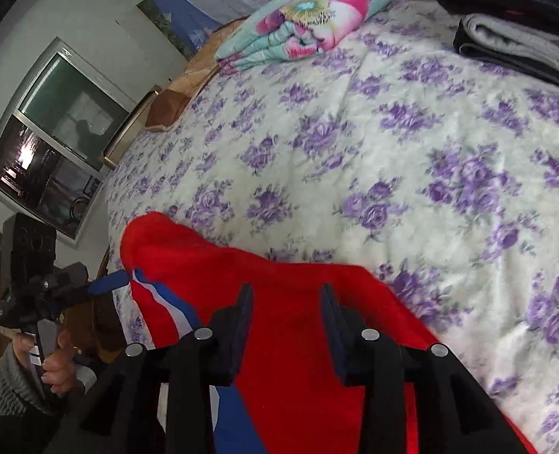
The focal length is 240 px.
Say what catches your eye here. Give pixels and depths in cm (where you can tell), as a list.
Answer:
- pants (297, 352): 13.9 cm
- window (55, 134)

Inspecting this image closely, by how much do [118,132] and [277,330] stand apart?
69.46 inches

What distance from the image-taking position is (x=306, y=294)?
0.498 ft

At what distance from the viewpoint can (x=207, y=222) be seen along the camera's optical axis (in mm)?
266

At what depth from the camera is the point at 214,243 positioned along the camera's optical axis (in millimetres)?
248

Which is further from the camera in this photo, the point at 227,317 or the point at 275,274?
the point at 275,274

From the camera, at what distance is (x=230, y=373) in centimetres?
6.4

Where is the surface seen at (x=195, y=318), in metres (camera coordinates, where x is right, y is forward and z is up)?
(-0.077, 0.194, -0.083)

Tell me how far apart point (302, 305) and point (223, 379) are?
0.093 meters

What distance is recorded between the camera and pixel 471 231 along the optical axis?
114 mm

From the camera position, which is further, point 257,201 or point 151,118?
point 151,118

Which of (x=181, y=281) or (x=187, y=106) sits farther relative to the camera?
(x=187, y=106)

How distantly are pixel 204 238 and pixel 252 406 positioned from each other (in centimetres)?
18.1

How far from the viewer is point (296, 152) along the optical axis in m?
0.242

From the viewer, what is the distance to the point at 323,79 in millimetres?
273

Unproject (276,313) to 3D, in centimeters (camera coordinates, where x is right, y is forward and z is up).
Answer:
(-0.2, 15.6, -6.0)

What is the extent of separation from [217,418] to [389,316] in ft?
0.506

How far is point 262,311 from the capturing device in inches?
6.34
